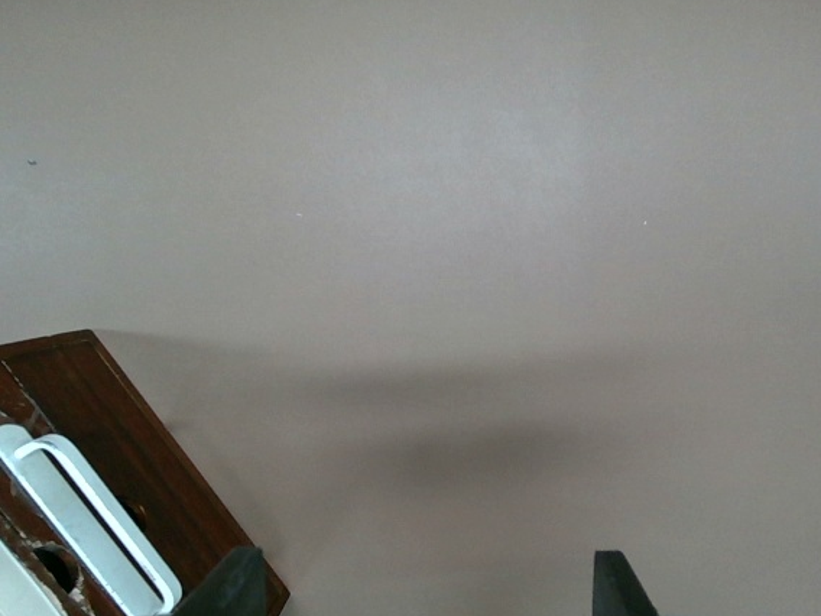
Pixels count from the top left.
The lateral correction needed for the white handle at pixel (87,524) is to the left.
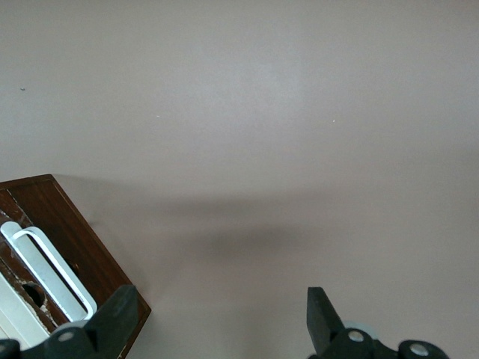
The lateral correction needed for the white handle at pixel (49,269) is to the left.
